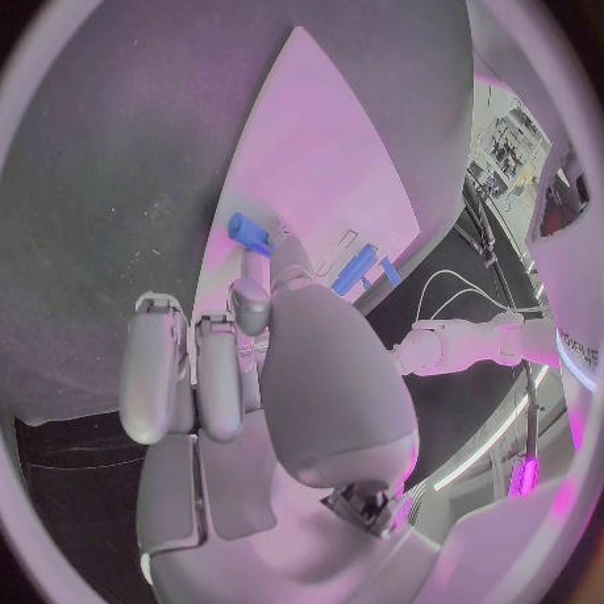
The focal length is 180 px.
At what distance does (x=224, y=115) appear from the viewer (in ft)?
0.198

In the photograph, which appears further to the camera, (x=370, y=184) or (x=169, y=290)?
(x=370, y=184)

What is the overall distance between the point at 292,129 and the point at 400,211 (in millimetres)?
195

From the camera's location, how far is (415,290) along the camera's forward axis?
66.6 centimetres

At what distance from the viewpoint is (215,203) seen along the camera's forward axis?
0.304 ft

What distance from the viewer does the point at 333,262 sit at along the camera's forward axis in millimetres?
194

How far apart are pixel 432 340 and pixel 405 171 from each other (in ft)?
1.065

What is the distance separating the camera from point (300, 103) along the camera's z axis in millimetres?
70

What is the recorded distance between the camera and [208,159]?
0.237ft

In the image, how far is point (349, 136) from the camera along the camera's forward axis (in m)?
0.097

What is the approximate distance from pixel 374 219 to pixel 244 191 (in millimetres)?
155

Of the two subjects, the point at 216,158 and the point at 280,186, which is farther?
the point at 280,186

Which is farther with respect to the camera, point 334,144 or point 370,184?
point 370,184

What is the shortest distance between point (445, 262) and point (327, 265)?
697 mm

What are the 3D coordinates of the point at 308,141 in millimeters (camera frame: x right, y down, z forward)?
(5, -75, 88)

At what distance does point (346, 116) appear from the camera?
8.6 centimetres

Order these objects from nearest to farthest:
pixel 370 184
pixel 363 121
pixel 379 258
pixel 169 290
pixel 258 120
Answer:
1. pixel 258 120
2. pixel 363 121
3. pixel 169 290
4. pixel 370 184
5. pixel 379 258

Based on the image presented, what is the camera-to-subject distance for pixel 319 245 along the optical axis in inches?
6.65

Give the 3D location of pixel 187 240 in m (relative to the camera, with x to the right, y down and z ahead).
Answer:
(-0.074, -0.032, 0.098)

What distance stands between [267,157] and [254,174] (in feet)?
0.035

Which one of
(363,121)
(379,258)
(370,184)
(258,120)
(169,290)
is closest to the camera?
(258,120)

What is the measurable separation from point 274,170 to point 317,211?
0.169 feet

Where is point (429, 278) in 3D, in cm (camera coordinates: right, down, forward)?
(53.0, -7.7, 63.2)
